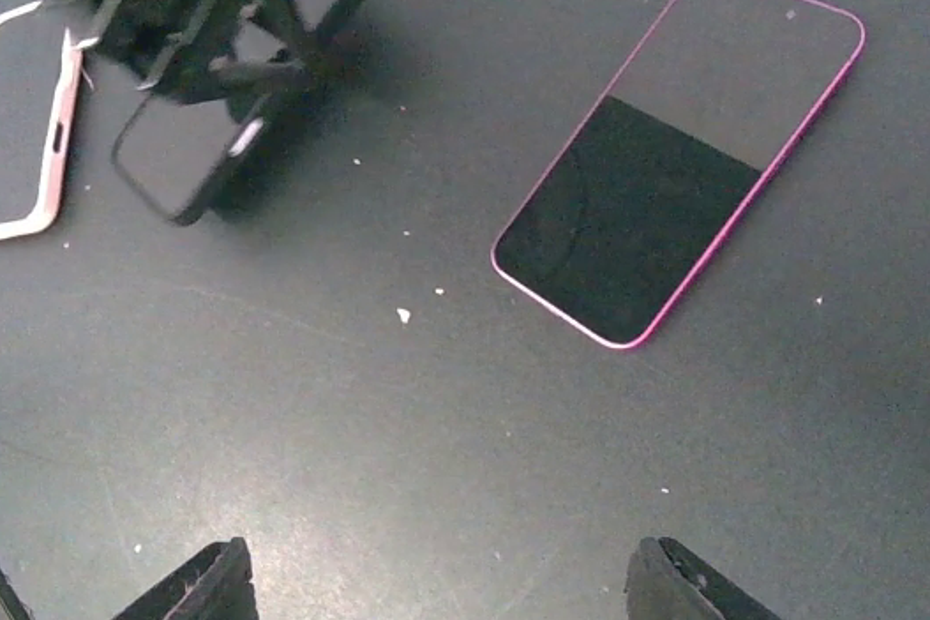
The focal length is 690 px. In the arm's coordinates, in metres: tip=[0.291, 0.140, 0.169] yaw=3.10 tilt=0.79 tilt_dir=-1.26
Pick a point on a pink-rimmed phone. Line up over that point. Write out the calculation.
Pink-rimmed phone: pixel (697, 120)
Going straight down, the gripper lands at: (589, 549)
Gap right in the picture ≈ 0.052 m
Gap up in the picture ≈ 0.153 m
Picture right, in the arm's axes = (cos(yaw), sin(yaw)) = (cos(3.10), sin(3.10)) = (-0.999, 0.042)
Picture up, in the arm's axes = (-sin(yaw), cos(yaw)) = (-0.042, -0.999)
Move = gap right * picture right + gap up * picture up = 0.052 * (-0.999, 0.042) + 0.153 * (-0.042, -0.999) = (-0.058, -0.151) m
Goal = tip + move = (0.291, 0.140) + (-0.058, -0.151) = (0.233, -0.011) m
Length of the move = sqrt((-0.058)^2 + (-0.151)^2) = 0.162 m
Lined up already (within 0.02 m)? 0.162 >= 0.02, so no
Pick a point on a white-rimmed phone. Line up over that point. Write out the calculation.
White-rimmed phone: pixel (30, 60)
Going straight down, the gripper lands at: (589, 549)
Gap right in the picture ≈ -0.309 m
Gap up in the picture ≈ 0.275 m
Picture right, in the arm's axes = (cos(yaw), sin(yaw)) = (cos(3.10), sin(3.10)) = (-0.999, 0.042)
Picture up, in the arm's axes = (-sin(yaw), cos(yaw)) = (-0.042, -0.999)
Move = gap right * picture right + gap up * picture up = -0.309 * (-0.999, 0.042) + 0.275 * (-0.042, -0.999) = (0.297, -0.288) m
Goal = tip + move = (0.291, 0.140) + (0.297, -0.288) = (0.588, -0.148) m
Length of the move = sqrt(0.297^2 + (-0.288)^2) = 0.414 m
Lined up already (within 0.02 m)? 0.414 >= 0.02, so no
